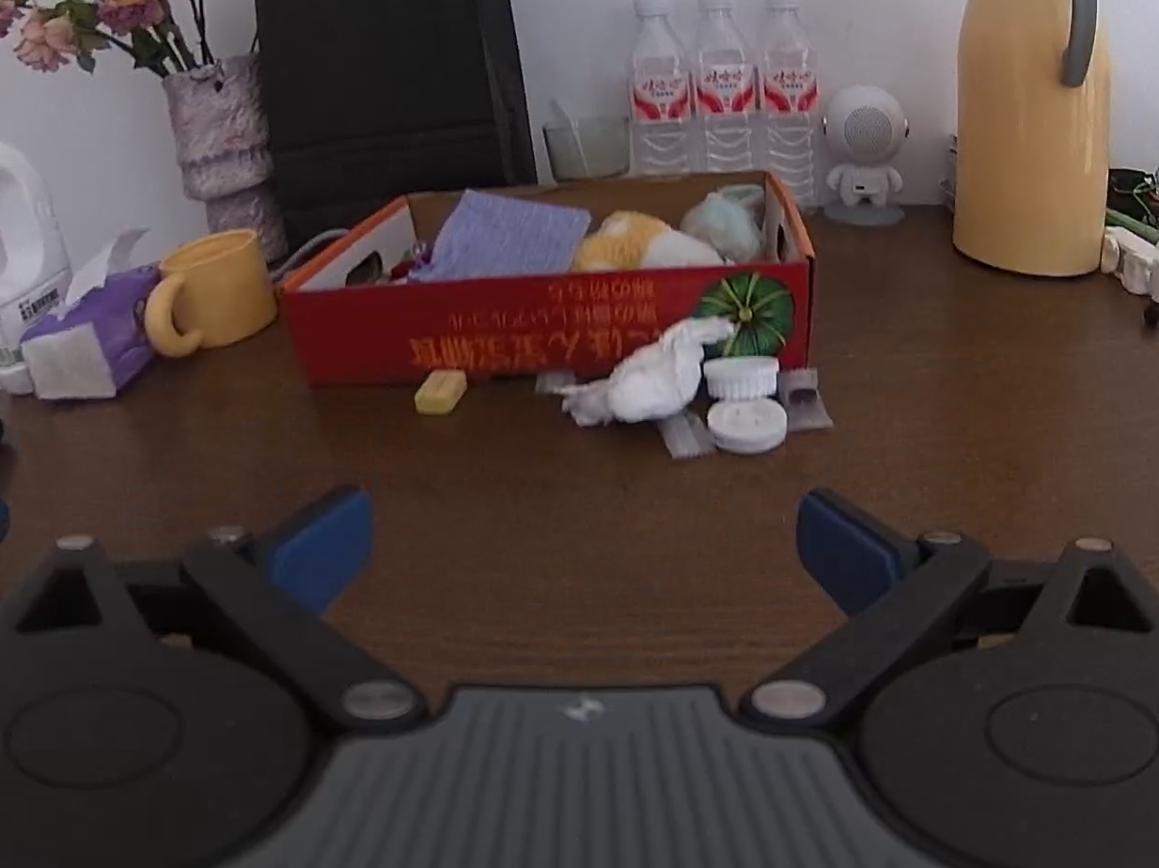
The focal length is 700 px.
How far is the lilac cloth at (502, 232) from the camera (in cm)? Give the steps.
Real size ≈ 10.6 cm
Edges: (437, 236), (588, 227)
Size in the image = √((588 - 437)² + (236 - 227)²) = 151 px
Distance from the camera = focal length · real size / size in the image = 700 · 10.6 / 151 = 49.1 cm
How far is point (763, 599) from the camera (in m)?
0.247
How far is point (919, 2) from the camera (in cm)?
60.5
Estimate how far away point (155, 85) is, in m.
0.759
